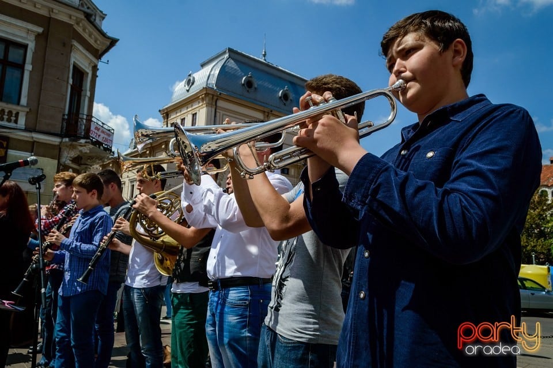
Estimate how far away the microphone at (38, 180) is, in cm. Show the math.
Edge pixels: (28, 182), (45, 177)
Physical span parallel to the image plane ≈ 21.3 cm
Span in pixels = √((45 - 28)² + (182 - 177)²) = 18 px
Focal length ≈ 430 px
Depth = focal length × physical span / span in pixels = 430 × 21.3 / 18 = 508.8 cm
